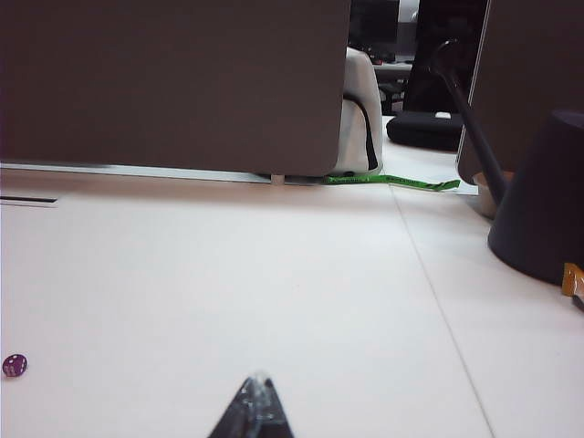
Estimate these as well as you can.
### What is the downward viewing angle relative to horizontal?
25°

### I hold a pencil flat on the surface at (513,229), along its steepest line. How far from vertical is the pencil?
7°

